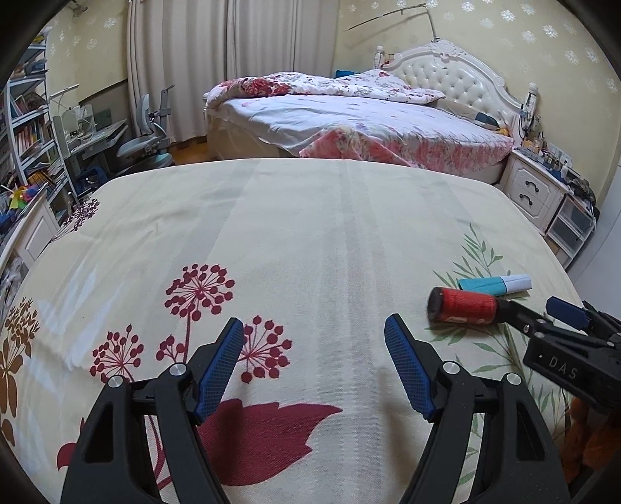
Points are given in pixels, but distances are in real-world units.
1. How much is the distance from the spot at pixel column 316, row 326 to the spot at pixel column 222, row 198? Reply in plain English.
Going straight from the spot at pixel column 316, row 326 to the spot at pixel column 222, row 198 covers 18.6 centimetres.
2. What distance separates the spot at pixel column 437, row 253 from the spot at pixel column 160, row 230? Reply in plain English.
The 3D distance between the spot at pixel column 437, row 253 and the spot at pixel column 160, row 230 comes to 27.4 centimetres.
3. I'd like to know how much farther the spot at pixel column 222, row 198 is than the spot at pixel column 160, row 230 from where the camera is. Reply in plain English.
The difference in camera distance, the spot at pixel column 222, row 198 minus the spot at pixel column 160, row 230, is 4.2 centimetres.
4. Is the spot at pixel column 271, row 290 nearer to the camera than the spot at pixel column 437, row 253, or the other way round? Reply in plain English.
For the spot at pixel column 437, row 253 versus the spot at pixel column 271, row 290, closer to the camera is the spot at pixel column 271, row 290.
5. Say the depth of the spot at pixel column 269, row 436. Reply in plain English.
From where the picture was taken, the spot at pixel column 269, row 436 is about 9.7 centimetres away.
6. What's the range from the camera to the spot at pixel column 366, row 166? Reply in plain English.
The estimated depth of the spot at pixel column 366, row 166 from the camera is 32.3 centimetres.
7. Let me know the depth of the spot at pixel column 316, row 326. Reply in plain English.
The depth at the spot at pixel column 316, row 326 is 14.8 centimetres.
